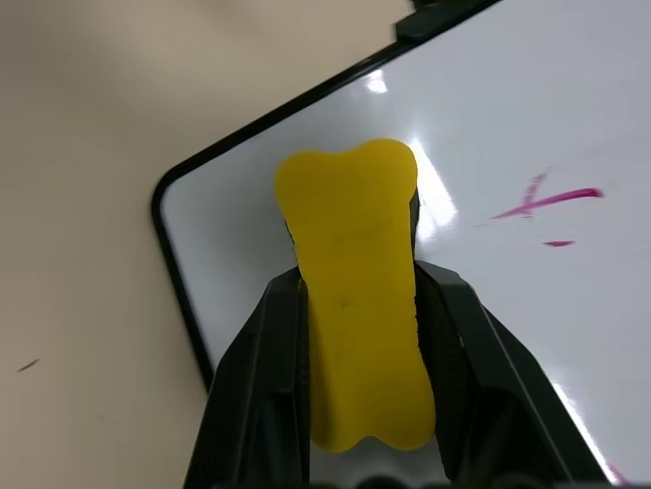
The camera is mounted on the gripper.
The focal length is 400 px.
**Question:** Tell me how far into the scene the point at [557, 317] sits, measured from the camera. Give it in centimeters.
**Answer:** 10 cm

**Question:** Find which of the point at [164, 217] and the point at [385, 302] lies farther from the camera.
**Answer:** the point at [164, 217]

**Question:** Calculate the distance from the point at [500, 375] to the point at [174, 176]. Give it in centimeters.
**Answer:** 10 cm

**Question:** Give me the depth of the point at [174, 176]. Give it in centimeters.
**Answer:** 12 cm

